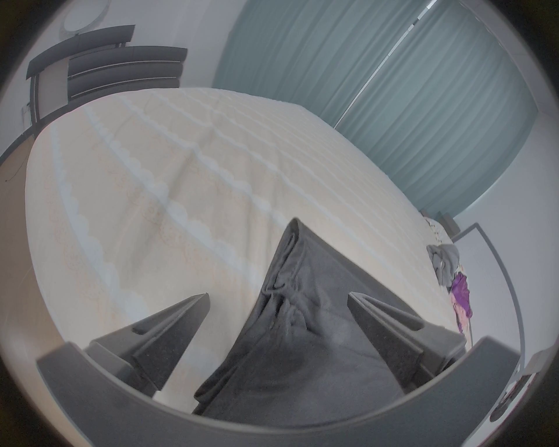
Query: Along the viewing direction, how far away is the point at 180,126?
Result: About 184 millimetres.
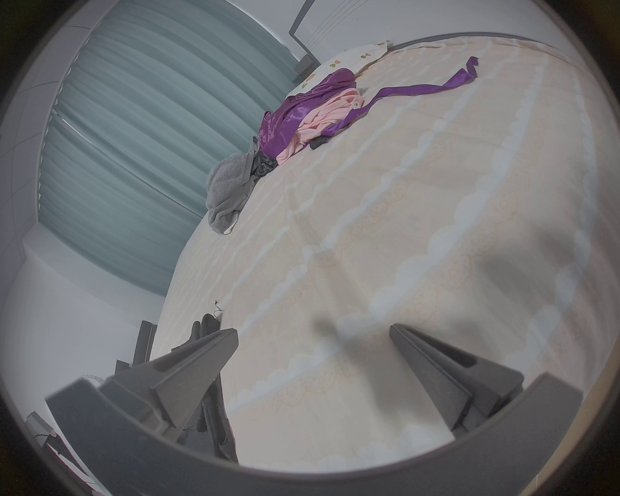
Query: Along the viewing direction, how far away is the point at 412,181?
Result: About 121 millimetres.
